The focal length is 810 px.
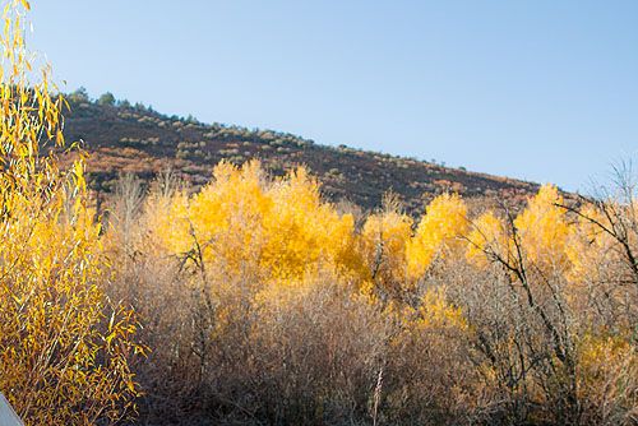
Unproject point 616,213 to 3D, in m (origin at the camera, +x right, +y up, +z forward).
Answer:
(6.63, -0.02, 18.03)

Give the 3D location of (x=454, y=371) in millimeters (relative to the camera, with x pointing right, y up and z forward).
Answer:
(2982, -3490, 17703)

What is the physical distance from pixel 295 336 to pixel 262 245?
44.9ft

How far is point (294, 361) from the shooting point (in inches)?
674

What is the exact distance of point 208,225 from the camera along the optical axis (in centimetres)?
3172

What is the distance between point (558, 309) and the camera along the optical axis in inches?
706

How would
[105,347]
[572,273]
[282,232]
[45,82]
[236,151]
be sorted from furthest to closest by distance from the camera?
[236,151] → [282,232] → [572,273] → [105,347] → [45,82]

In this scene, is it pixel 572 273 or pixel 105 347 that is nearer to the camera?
pixel 105 347

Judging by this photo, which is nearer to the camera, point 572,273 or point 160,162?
point 572,273

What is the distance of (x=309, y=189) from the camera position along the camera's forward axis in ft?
127

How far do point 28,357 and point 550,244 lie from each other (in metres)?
29.9

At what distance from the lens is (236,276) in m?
21.2

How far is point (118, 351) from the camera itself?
14.2m

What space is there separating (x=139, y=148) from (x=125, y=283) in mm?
46269

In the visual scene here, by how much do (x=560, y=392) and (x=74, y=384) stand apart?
11836 mm

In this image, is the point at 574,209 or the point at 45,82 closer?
the point at 45,82

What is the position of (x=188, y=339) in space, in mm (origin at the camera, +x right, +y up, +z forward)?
(-2710, -2641, 16826)

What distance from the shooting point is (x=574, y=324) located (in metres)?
18.3

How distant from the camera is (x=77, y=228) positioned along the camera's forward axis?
8661 mm

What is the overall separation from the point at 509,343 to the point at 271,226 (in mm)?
15498

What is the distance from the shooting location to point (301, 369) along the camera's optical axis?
17.0 metres

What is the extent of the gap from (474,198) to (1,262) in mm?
64874

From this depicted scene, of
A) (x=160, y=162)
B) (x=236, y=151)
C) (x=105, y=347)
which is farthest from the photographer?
(x=236, y=151)
